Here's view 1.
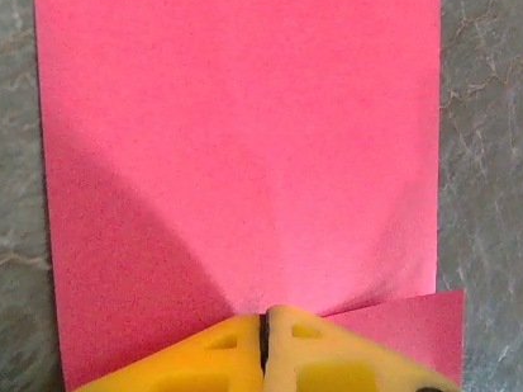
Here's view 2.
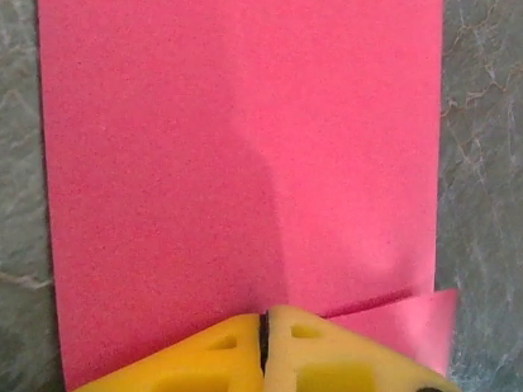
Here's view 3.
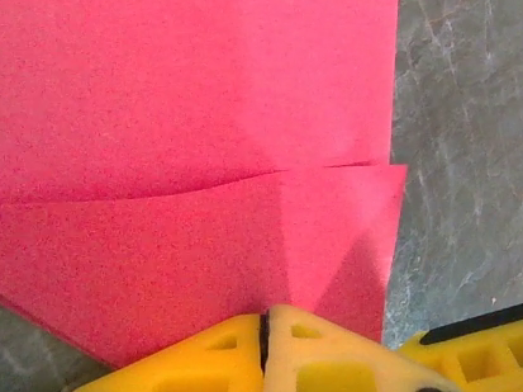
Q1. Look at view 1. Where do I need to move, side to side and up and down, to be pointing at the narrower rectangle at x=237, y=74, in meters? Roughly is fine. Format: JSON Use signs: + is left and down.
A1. {"left_m": 0.01, "down_m": -0.05}

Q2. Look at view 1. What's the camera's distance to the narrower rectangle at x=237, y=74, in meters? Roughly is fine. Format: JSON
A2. {"result_m": 0.09}

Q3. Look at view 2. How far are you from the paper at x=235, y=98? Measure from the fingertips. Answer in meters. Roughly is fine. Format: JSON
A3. {"result_m": 0.04}

